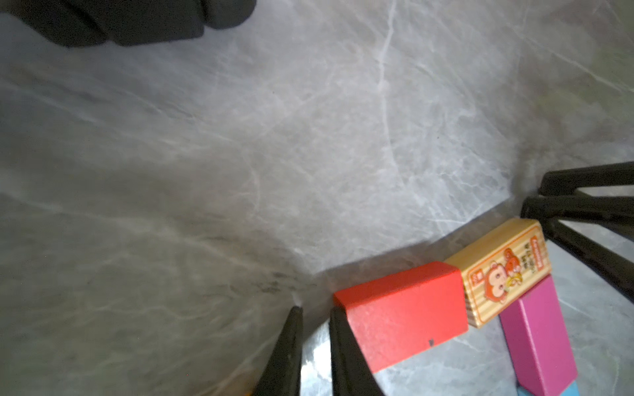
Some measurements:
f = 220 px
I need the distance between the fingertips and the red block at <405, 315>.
About 3.9 cm
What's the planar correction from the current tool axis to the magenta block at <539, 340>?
12.1 cm to the right; 3.1 cm down
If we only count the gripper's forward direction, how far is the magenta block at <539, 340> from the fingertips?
About 1.1 cm
